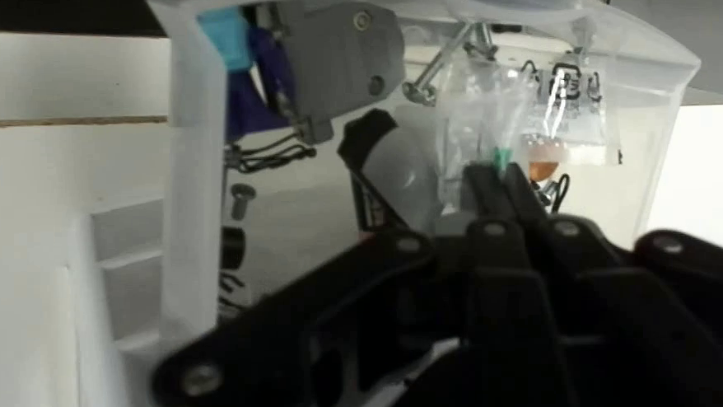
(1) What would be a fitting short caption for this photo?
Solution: Gripper reaching into a parts bin
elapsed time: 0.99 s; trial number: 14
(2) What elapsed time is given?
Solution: 0.99 s
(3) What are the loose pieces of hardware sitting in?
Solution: A translucent plastic bin
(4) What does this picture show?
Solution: A black robotic gripper reaches into a translucent plastic bin holding small hardware, clear plastic bags and a grey plastic part.
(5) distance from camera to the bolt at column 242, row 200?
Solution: 17.1 cm
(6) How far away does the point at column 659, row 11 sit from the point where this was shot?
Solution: 129.9 cm
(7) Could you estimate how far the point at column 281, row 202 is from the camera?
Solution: 17.5 cm
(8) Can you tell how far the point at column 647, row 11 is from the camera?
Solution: 132.6 cm
